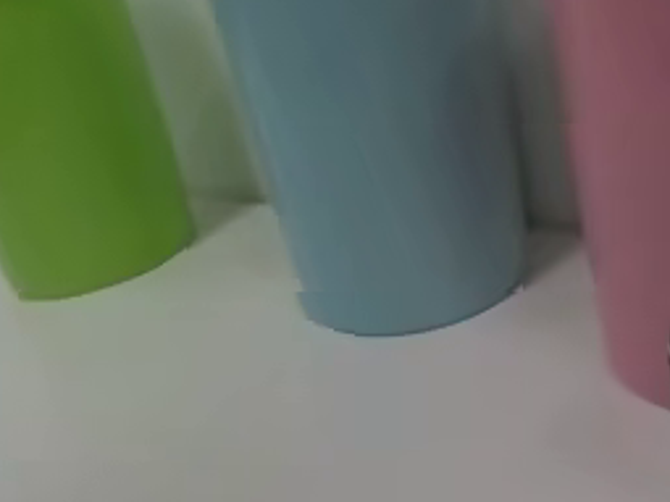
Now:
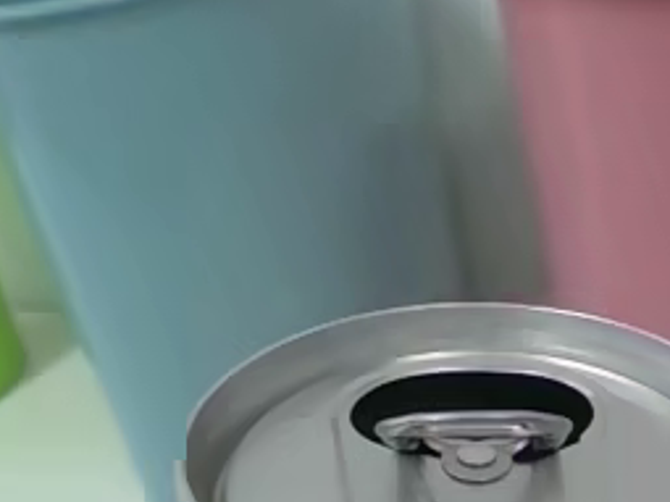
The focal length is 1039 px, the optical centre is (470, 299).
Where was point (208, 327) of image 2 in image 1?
[358, 166]
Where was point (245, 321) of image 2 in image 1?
[380, 162]
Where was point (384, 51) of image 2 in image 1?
out of view
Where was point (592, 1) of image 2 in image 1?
out of view
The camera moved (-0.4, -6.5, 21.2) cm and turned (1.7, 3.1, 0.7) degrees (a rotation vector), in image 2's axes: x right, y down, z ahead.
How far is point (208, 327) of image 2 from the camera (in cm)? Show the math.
Match in image 1: (358, 166)
Lens distortion: small
With the camera's turn undone = (358, 166) rotated by (-1.7, -3.1, -0.7) degrees = (300, 198)
Shift in y = 198 − 327 = -129 px
Pixels from centre = 198 − 299 = -101 px
Depth = (focal length × move down − pixels from centre × move ahead) ÷ shift = (1039 × (-6.5) − (-101) × 21.2) ÷ (-129) = (-6753.5 − (-2141.2)) ÷ (-129) = -4612.3 ÷ (-129) = 35.8 cm
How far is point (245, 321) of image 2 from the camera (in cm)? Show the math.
Match in image 1: (380, 162)
Lens distortion: small
With the camera's turn undone = (380, 162) rotated by (-1.7, -3.1, -0.7) degrees = (322, 194)
Shift in y = 194 − 321 = -127 px
Pixels from centre = 194 − 299 = -105 px
Depth = (focal length × move down − pixels from centre × move ahead) ÷ shift = (1039 × (-6.5) − (-105) × 21.2) ÷ (-127) = (-6753.5 − (-2226)) ÷ (-127) = -4527.5 ÷ (-127) = 35.6 cm
